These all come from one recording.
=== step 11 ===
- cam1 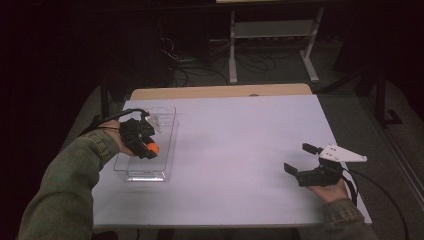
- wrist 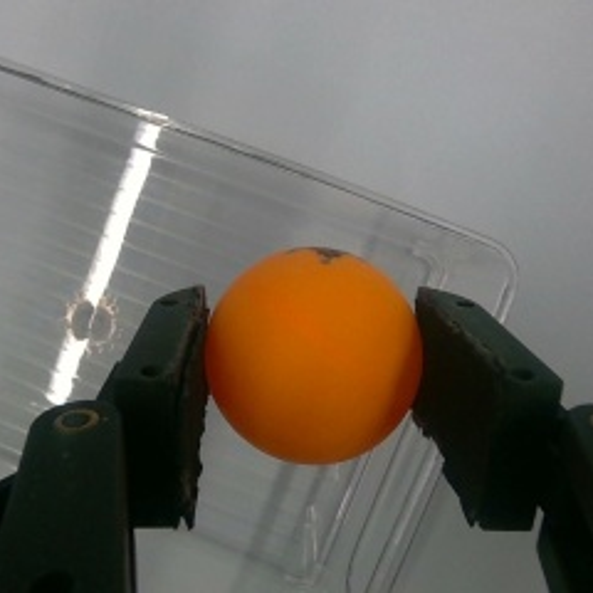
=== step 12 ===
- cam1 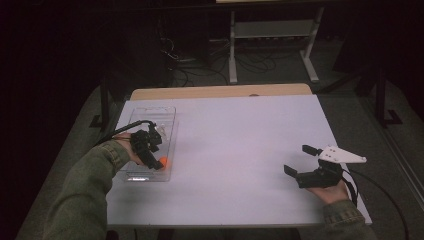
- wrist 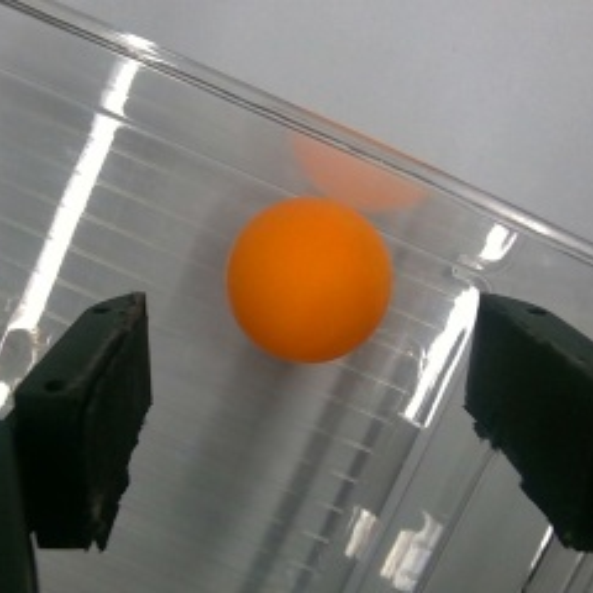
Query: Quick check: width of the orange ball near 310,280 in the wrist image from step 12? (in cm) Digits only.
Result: 3.9
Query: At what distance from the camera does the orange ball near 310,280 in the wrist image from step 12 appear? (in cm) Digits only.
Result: 12.1
